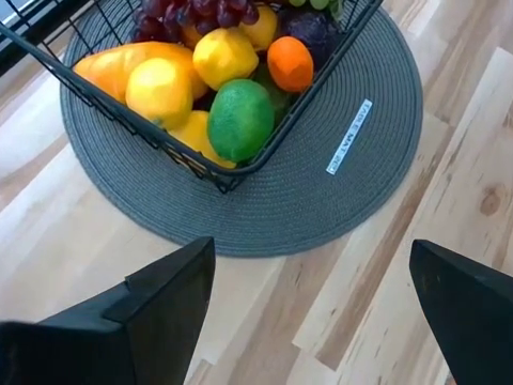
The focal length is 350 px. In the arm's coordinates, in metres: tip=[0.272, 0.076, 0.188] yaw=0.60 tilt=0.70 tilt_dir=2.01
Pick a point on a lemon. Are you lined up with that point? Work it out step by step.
Lemon: at (159, 97)
Spot straight below the gripper: (271, 296)
Error right in the image ≈ -0.089 m
Error up in the image ≈ 0.129 m
Image right, in the arm's axes = (cos(yaw), sin(yaw)) = (cos(0.60), sin(0.60)) = (0.825, 0.565)
Image up, in the arm's axes = (-sin(yaw), cos(yaw)) = (-0.565, 0.825)
Move = error right · image right + error up · image up = -0.089 · (0.825, 0.565) + 0.129 · (-0.565, 0.825) = (-0.146, 0.056) m
New position = tip + move = (0.272, 0.076) + (-0.146, 0.056) = (0.126, 0.132) m
Length of the move = √((-0.146)² + 0.056²) = 0.156 m
Lined up (within 0.02 m)? 0.156 ≥ 0.02, so no
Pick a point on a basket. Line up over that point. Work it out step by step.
Basket: at (41, 21)
Spot straight below the gripper: (271, 296)
Error right in the image ≈ -0.229 m
Error up in the image ≈ 0.251 m
Image right, in the arm's axes = (cos(yaw), sin(yaw)) = (cos(0.60), sin(0.60)) = (0.825, 0.565)
Image up, in the arm's axes = (-sin(yaw), cos(yaw)) = (-0.565, 0.825)
Move = error right · image right + error up · image up = -0.229 · (0.825, 0.565) + 0.251 · (-0.565, 0.825) = (-0.331, 0.078) m
New position = tip + move = (0.272, 0.076) + (-0.331, 0.078) = (-0.059, 0.154) m
Length of the move = √((-0.331)² + 0.078²) = 0.340 m
Lined up to begin with (within 0.02 m)? 0.340 ≥ 0.02, so no
